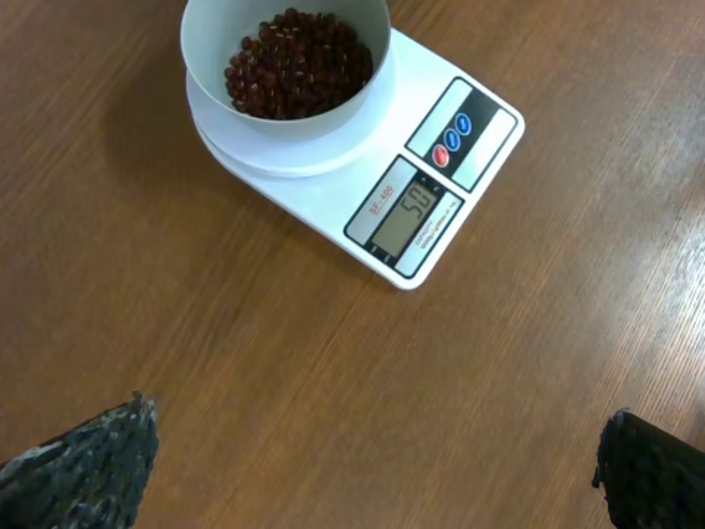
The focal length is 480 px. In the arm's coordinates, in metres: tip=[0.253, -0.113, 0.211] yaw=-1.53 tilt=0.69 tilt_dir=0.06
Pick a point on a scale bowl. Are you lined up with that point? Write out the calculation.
Scale bowl: pixel (219, 21)
Where the gripper would land, going straight down: (388, 394)
Gap right in the picture ≈ -0.108 m
Gap up in the picture ≈ 0.225 m
Picture right, in the arm's axes = (cos(yaw), sin(yaw)) = (cos(-1.53), sin(-1.53)) = (0.041, -0.999)
Picture up, in the arm's axes = (-sin(yaw), cos(yaw)) = (0.999, 0.041)
Move = gap right × picture right + gap up × picture up = -0.108 × (0.041, -0.999) + 0.225 × (0.999, 0.041) = (0.220, 0.117) m
Target = tip + move = (0.253, -0.113) + (0.220, 0.117) = (0.473, 0.004) m
Length of the move = √(0.220² + 0.117²) = 0.249 m
Lined up (within 0.02 m)? 0.249 ≥ 0.02, so no
